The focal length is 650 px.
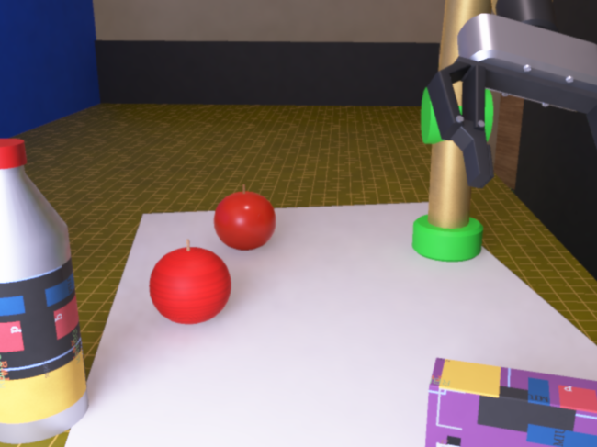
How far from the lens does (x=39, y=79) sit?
61.58 inches

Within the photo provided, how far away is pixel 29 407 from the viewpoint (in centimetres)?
41.4

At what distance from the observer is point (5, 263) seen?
0.384 metres

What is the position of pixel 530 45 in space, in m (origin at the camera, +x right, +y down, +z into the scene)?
(0.161, -0.124, 0.446)

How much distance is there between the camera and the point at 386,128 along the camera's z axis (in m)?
1.545

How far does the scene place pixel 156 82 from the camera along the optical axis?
75.88 inches

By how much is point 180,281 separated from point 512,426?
11.24 inches

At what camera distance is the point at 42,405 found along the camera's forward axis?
41.7cm

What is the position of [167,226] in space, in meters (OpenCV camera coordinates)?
(-0.168, 0.004, 0.840)

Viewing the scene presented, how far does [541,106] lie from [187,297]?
4.741 ft

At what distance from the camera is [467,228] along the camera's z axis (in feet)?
2.348

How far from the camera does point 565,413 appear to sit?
1.211 ft

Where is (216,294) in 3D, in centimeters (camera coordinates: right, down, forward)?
(-6.9, 6.0, 55.2)

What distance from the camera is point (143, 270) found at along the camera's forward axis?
698 mm
